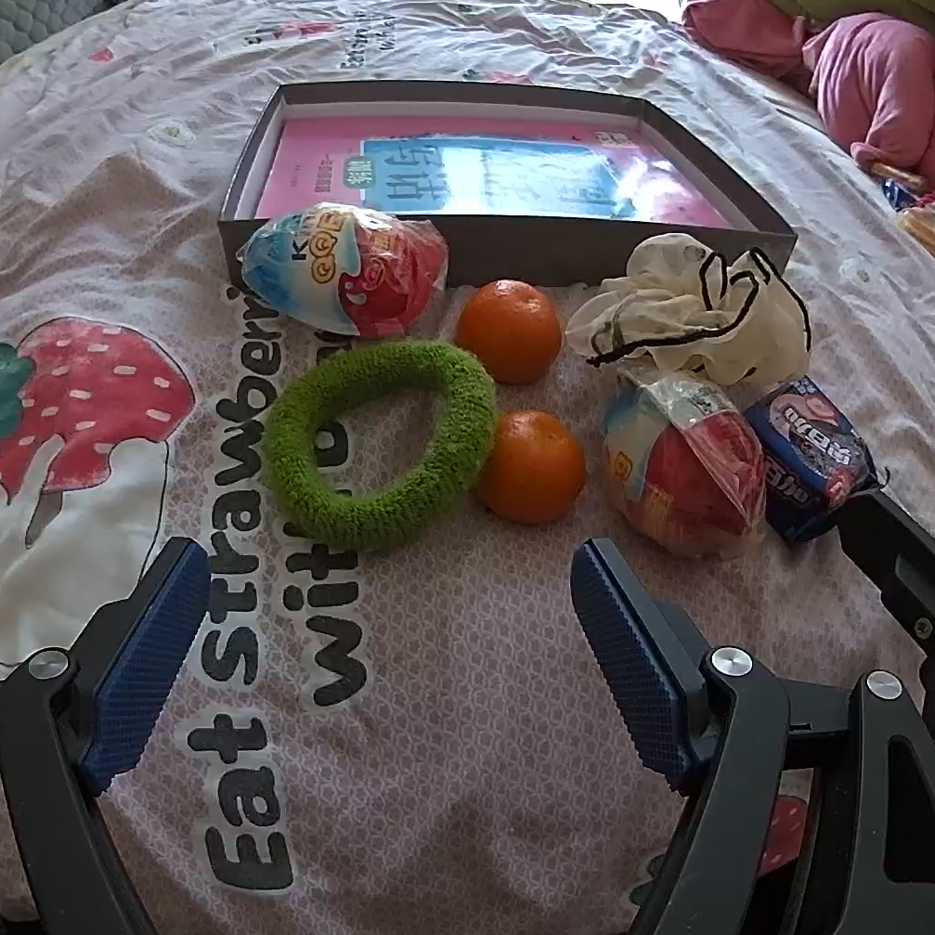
<question>If paper is unrolled rightward across the image from beyond both, which of the blue cookie packet at pixel <820, 459> or the fuzzy green hair scrunchie vanishes under it second?
(A) the blue cookie packet
(B) the fuzzy green hair scrunchie</question>
<answer>A</answer>
<question>Which way should the wrist shift in the image, left or right, to go from hovering above the blue cookie packet at pixel <820, 459> to hovering above the fuzzy green hair scrunchie?
(A) left
(B) right</question>
<answer>A</answer>
